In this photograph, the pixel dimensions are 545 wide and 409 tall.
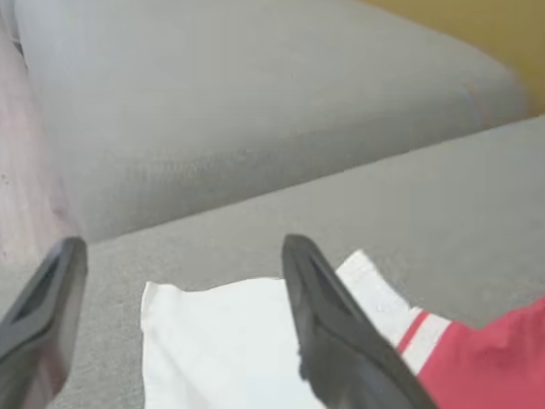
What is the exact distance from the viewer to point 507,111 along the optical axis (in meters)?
0.667

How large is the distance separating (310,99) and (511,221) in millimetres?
274

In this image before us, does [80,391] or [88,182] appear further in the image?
[88,182]

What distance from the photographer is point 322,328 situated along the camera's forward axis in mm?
84

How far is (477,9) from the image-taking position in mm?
772

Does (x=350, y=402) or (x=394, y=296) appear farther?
(x=394, y=296)

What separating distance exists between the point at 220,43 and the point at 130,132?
0.699ft

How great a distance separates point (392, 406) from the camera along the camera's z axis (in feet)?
0.229

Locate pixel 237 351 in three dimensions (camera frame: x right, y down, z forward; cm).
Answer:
(-1.7, 7.0, 23.6)

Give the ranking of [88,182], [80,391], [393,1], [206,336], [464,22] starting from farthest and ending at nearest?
[393,1] → [464,22] → [88,182] → [206,336] → [80,391]

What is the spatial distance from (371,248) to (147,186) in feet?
0.812

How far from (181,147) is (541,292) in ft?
1.063

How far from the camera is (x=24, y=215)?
91.1 centimetres

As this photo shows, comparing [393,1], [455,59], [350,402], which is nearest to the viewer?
[350,402]

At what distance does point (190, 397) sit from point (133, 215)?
298 mm

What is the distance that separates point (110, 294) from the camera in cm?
27.4

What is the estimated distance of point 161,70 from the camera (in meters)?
0.587

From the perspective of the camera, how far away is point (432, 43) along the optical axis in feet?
2.334

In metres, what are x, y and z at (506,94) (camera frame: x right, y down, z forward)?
(0.286, -0.136, 0.672)

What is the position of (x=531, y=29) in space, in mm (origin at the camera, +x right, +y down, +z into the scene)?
(334, -229, 713)

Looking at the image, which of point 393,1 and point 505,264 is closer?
point 505,264

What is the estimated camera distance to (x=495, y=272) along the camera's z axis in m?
0.296

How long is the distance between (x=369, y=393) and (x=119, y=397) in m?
0.175
